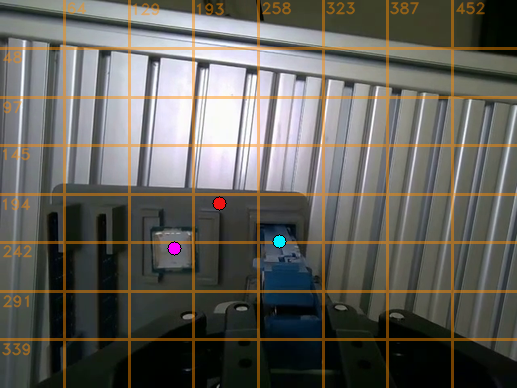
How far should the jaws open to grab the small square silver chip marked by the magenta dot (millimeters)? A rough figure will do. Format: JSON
{"result_mm": 34}
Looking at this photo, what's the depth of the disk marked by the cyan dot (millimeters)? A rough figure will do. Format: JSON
{"result_mm": 197}
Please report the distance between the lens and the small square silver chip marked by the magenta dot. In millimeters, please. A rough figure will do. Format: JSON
{"result_mm": 248}
